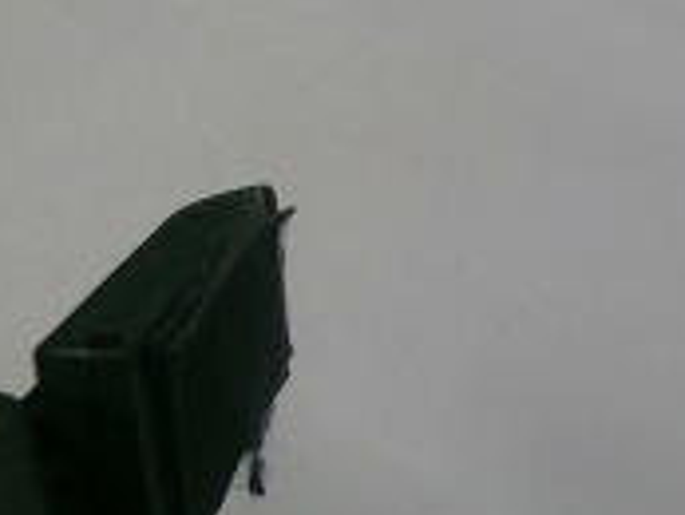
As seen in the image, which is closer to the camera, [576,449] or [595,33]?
[576,449]

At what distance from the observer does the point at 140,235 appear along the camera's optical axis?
0.23 metres

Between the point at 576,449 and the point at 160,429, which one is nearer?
the point at 160,429

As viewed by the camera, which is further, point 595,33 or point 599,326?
point 595,33

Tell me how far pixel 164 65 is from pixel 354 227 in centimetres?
9.9

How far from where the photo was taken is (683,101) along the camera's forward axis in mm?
276

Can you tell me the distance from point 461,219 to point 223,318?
0.16 m

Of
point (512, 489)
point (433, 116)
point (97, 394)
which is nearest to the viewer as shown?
point (97, 394)

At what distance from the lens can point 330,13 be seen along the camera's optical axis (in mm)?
314

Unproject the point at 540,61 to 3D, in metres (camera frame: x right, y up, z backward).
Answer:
(0.069, 0.069, -0.292)

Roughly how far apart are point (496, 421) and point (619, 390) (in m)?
0.03

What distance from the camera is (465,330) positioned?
20.6cm

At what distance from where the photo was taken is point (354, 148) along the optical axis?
0.843ft

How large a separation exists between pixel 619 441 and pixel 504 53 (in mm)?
160

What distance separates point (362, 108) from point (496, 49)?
61 mm

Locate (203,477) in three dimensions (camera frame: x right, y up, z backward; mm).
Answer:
(-12, -20, -82)

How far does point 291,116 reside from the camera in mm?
269

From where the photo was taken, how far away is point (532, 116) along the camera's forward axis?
10.59 inches

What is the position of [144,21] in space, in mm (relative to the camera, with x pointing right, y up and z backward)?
(-66, 81, -309)

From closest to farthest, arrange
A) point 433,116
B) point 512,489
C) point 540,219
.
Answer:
1. point 512,489
2. point 540,219
3. point 433,116

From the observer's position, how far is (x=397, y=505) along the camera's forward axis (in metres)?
0.17

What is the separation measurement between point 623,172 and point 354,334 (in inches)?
3.98

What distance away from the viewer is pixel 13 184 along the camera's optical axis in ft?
0.81
